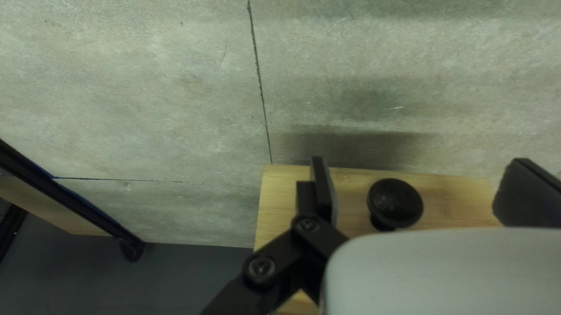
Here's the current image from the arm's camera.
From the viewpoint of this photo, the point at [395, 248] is 3.0 inches away.
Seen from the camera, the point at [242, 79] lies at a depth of 9.7 inches.
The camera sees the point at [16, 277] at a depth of 27.3 inches.
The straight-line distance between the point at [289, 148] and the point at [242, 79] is 4.1 inches.
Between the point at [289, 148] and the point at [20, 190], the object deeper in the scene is the point at [20, 190].
